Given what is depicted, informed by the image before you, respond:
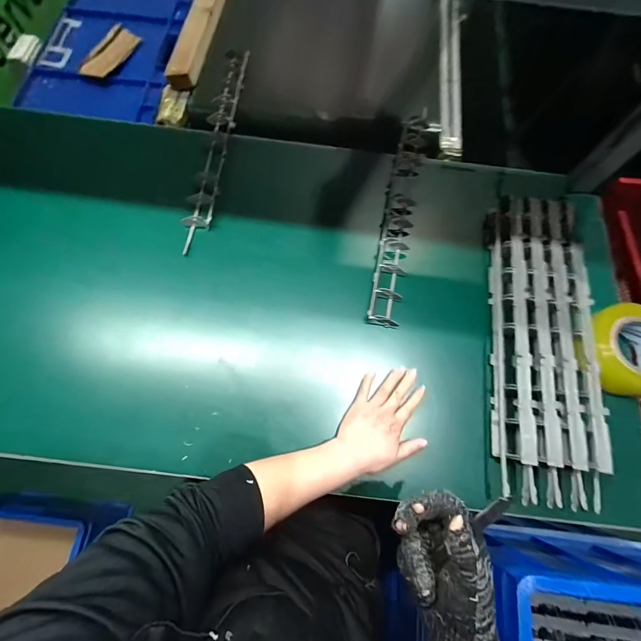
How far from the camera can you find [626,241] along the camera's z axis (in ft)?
3.190

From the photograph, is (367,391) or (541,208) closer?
(367,391)

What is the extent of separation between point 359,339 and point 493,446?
0.817 ft

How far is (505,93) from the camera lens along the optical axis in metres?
1.778

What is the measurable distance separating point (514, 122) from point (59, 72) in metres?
1.957

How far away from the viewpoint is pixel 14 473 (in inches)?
50.16

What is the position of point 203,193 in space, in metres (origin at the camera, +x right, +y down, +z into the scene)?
(-0.207, -0.225, 0.582)

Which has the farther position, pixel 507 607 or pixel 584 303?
pixel 584 303

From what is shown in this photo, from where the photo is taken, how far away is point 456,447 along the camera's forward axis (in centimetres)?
48.6

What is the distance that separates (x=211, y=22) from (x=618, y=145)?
2.662ft

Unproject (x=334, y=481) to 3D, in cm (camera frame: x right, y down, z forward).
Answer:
(1.7, 19.2, 39.0)

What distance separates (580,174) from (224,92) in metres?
0.686

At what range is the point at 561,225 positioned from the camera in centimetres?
54.0

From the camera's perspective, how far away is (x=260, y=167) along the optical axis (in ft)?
1.911

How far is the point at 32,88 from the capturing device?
724 mm

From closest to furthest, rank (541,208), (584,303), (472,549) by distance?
(472,549), (584,303), (541,208)

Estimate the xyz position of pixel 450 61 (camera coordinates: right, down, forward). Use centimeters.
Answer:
(28.7, -57.1, 72.1)

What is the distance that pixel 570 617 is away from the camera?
559 millimetres

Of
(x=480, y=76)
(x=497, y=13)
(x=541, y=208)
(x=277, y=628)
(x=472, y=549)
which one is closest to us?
(x=277, y=628)

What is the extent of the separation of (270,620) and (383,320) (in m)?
0.375

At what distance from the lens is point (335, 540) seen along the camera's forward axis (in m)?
0.445

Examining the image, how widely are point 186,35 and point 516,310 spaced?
824mm

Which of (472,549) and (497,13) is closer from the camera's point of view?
(472,549)
